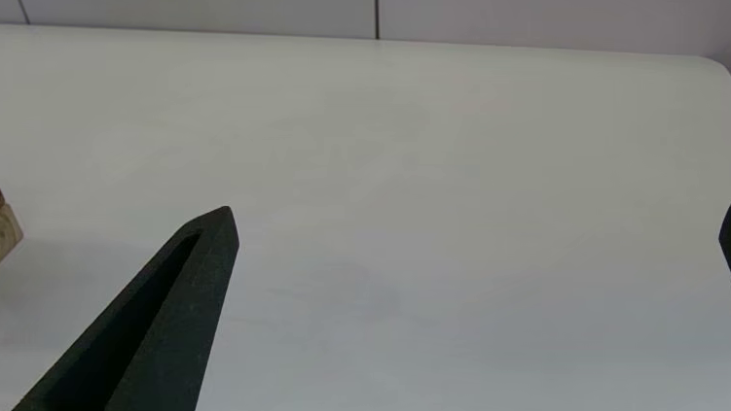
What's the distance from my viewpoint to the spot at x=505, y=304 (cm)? 37cm from the camera.
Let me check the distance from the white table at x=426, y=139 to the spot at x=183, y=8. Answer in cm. It's about 32cm.
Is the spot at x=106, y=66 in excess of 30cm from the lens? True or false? True
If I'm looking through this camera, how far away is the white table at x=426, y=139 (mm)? Roughly 534mm.
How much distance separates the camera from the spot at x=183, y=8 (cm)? Roughly 69cm from the viewpoint.
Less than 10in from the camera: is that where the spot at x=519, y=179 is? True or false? False
